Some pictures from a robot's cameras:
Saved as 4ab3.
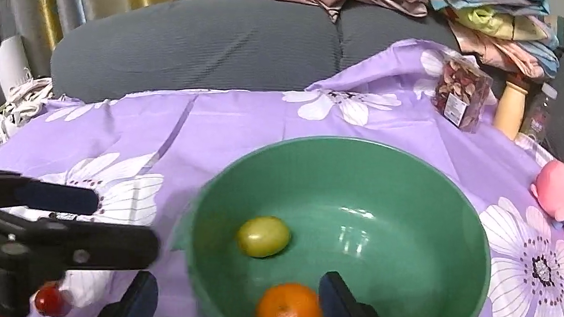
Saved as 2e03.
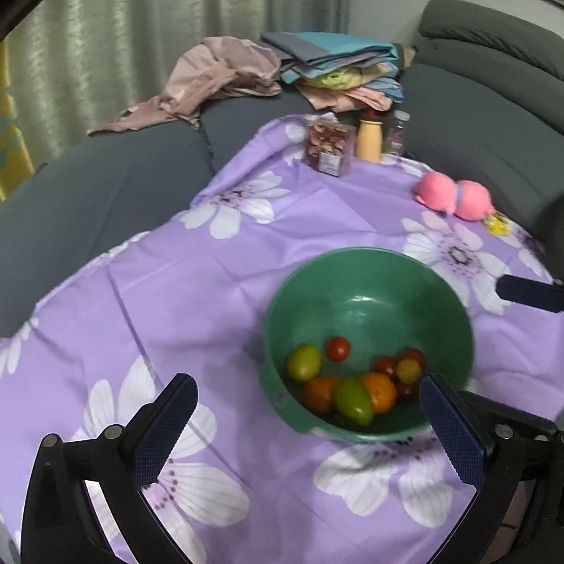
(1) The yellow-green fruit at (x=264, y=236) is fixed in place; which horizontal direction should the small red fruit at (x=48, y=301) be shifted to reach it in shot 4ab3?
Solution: right
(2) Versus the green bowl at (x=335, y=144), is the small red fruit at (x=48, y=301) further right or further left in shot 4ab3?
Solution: left
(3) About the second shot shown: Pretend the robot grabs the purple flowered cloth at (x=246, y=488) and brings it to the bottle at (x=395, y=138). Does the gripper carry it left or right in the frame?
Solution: right
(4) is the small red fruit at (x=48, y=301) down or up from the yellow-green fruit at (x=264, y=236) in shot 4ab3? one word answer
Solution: down
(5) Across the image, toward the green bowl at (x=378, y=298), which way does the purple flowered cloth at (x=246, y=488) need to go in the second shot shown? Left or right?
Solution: right
